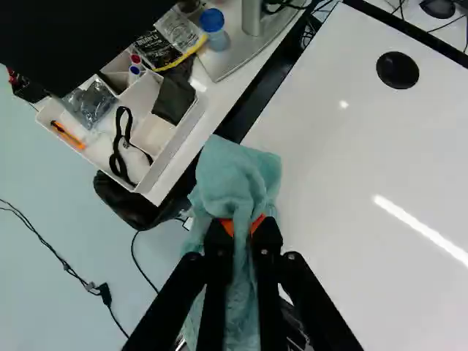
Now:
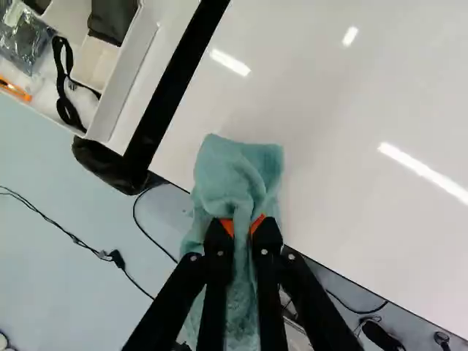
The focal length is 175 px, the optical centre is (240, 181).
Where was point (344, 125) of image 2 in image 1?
[347, 209]
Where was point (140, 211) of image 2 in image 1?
[138, 245]
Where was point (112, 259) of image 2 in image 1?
[100, 294]
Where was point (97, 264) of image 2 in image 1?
[82, 296]
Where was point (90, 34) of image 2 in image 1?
[152, 112]
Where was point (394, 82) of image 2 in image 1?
[385, 180]
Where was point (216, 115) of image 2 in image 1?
hidden
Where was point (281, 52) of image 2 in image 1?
[300, 148]
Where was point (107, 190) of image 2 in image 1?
[110, 219]
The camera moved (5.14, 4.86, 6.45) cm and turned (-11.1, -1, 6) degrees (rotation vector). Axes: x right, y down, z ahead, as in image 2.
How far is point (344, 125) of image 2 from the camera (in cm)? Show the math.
Same point in image 1: (347, 209)
Lens distortion: small
Corrected for the turn = (347, 209) rotated by (11.1, 1, -6) degrees = (351, 164)
Parallax in y = 164 - 125 = 39 px
Pixels from centre = 164 - 181 = -17 px
Depth = (focal length · move down - pixels from centre · move ahead) / parallax = (175 · 4.86 - (-17) · 6.45) / 39 = (850.5 - (-109.65)) / 39 = 960.15 / 39 = 24.6 cm
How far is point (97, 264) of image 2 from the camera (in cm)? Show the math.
Same point in image 1: (82, 296)
Lens distortion: too large to triangulate
Depth by eye ≈ 117.7 cm
